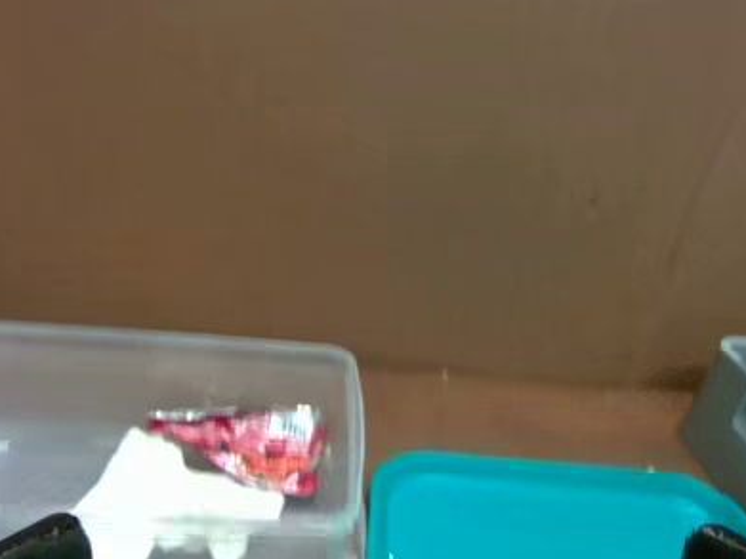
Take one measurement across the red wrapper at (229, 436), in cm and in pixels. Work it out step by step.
Actual size ≈ 12.8 cm
Opposite edges: (150, 421), (321, 454)
Size in the image = √((321 − 150)² + (454 − 421)²) = 174 px
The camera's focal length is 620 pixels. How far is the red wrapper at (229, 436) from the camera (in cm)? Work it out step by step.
Distance from the camera = focal length × actual size ÷ size in the image = 620 × 12.8 ÷ 174 = 45.6 cm
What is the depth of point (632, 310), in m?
0.639
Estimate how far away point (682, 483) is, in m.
0.523
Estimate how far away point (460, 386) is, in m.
0.649
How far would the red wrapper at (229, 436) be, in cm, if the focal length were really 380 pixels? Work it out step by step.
Distance from the camera = focal length × actual size ÷ size in the image = 380 × 12.8 ÷ 174 = 28.0 cm
